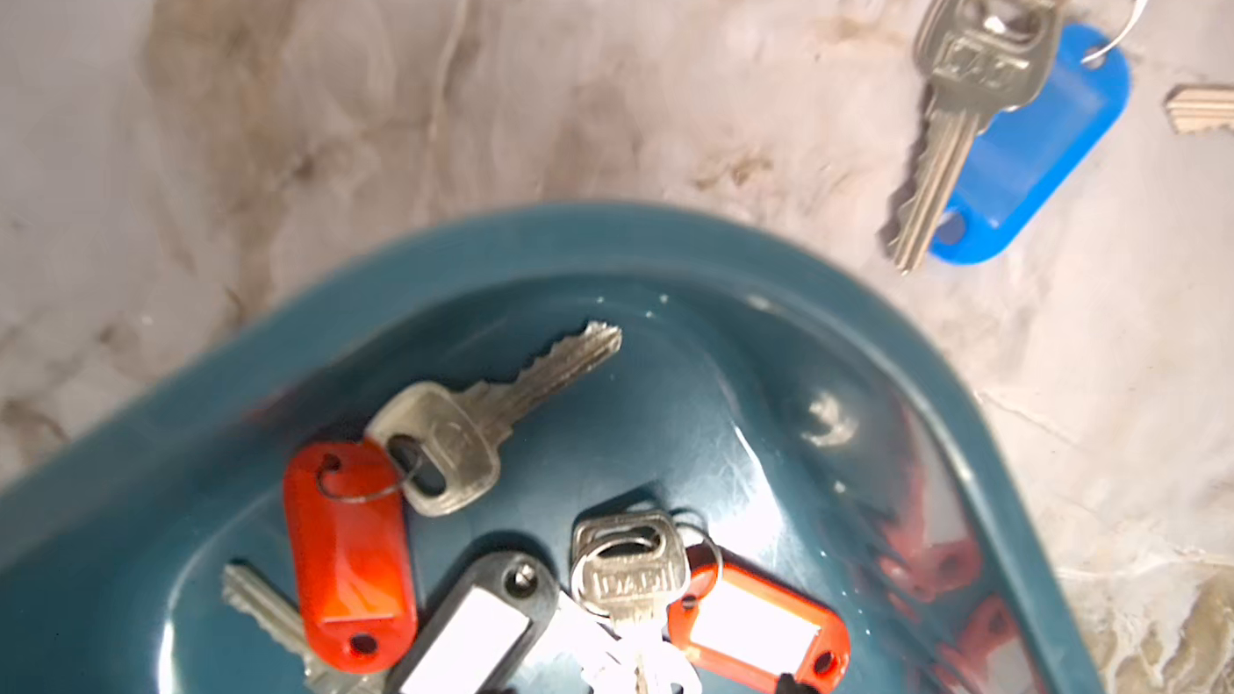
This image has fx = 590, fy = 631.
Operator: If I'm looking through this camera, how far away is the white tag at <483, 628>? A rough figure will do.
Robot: 5 in
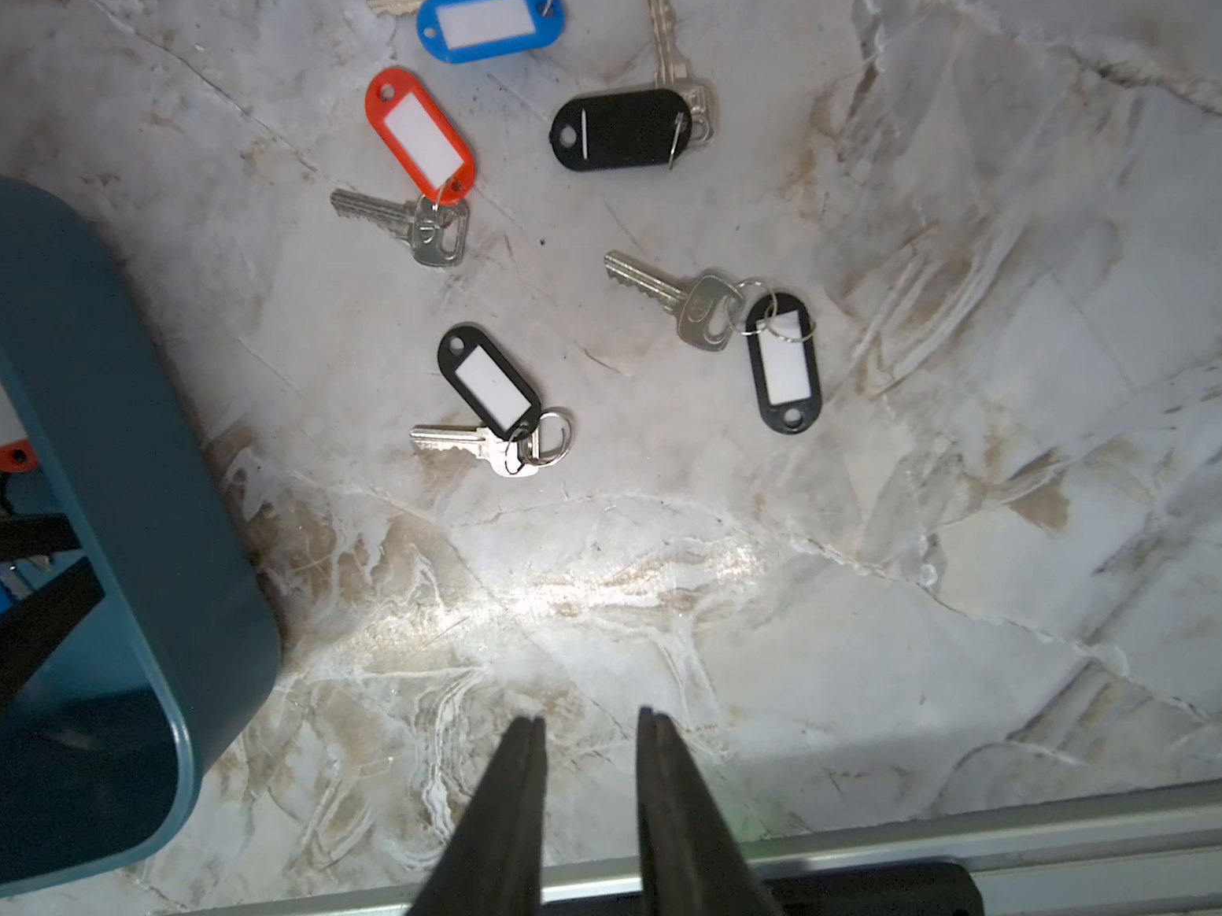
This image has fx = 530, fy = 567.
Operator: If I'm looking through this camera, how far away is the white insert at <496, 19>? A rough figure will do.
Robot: 7 in
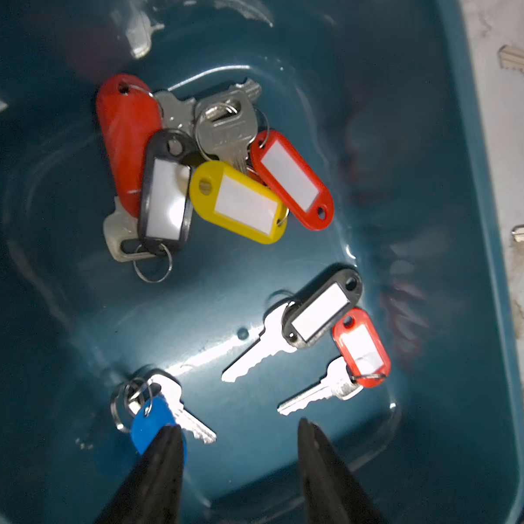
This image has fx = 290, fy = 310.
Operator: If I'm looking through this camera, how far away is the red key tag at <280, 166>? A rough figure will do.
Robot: 5 in
